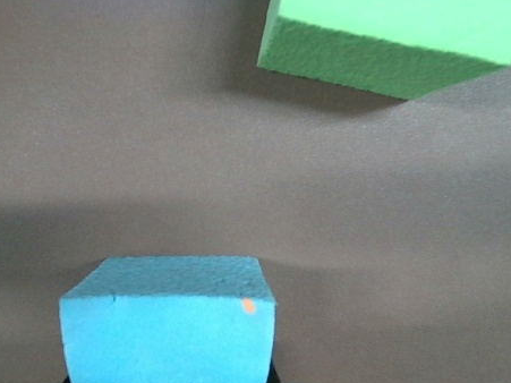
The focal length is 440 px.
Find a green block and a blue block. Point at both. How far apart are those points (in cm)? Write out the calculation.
Green block: pixel (399, 10), depth ≈ 10.7 cm
Blue block: pixel (170, 335), depth ≈ 11.5 cm
Gap in the image plane ≈ 10.0 cm
Depth gap = 11.5 - 10.7 = 0.8 cm
Total distance = √(gap in the image plane² + depth gap²) = √(10.0² + 0.8²) = 10.0 cm
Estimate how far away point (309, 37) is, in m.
0.118
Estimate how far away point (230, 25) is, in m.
0.164
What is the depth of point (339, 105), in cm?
16.5
